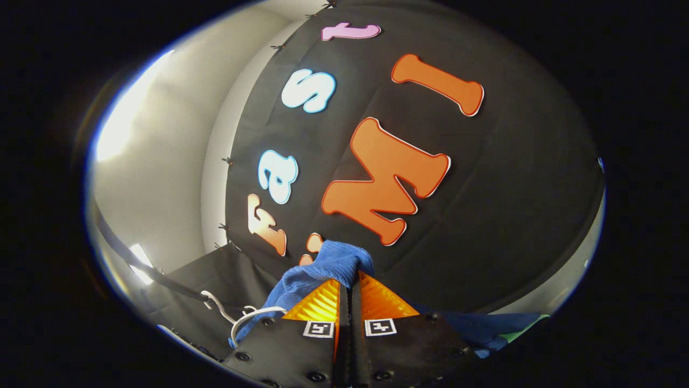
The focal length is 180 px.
nearer the camera, the point at column 225, row 191 or the point at column 454, row 172 = The point at column 454, row 172
range to the point at column 464, row 165 = 40.7 centimeters
the point at column 420, row 131 range from camera = 43.4 centimeters
the point at column 426, row 160 distance to camera = 45.2 centimeters
more distant of the point at column 245, row 154 / the point at column 443, row 289 = The point at column 245, row 154
3D dist the point at column 426, row 160 to the point at column 225, row 191 = 107.0 centimeters
